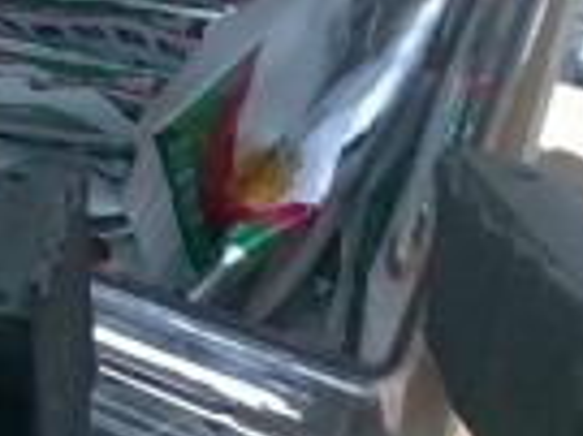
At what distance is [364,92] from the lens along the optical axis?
0.487 ft

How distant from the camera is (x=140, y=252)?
0.14 m

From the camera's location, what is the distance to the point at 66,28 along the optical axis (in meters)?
0.17

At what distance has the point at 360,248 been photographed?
14.2 centimetres

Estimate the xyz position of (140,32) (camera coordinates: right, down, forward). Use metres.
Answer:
(-0.028, -0.034, 0.171)

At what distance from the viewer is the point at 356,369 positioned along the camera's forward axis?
110mm

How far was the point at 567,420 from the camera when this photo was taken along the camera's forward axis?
75 millimetres

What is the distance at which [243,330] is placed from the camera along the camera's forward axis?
0.12m

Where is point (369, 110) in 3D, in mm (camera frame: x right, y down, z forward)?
(12, -17, 147)

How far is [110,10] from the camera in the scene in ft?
0.56

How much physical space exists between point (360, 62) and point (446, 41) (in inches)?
0.59

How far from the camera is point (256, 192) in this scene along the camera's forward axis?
147mm

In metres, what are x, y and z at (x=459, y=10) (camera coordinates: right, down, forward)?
(0.026, -0.033, 0.152)
